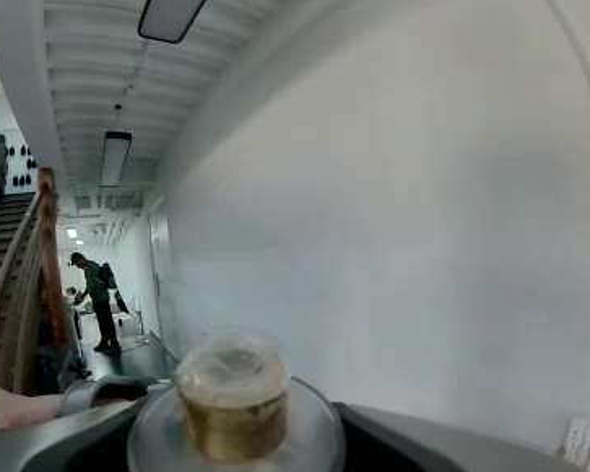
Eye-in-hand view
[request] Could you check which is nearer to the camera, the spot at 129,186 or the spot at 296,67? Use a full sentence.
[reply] Of the spot at 296,67 and the spot at 129,186, the one nearer the lens is the spot at 296,67.
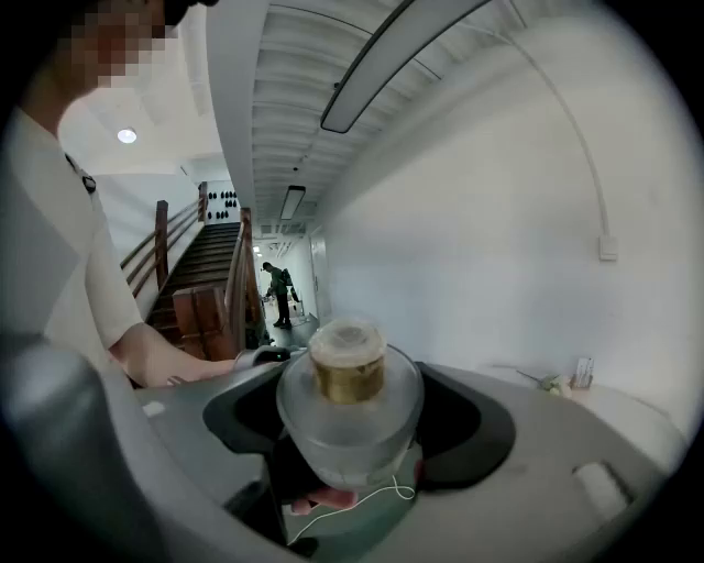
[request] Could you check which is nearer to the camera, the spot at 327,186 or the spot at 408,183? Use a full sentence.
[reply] Of the spot at 408,183 and the spot at 327,186, the one nearer the lens is the spot at 408,183.
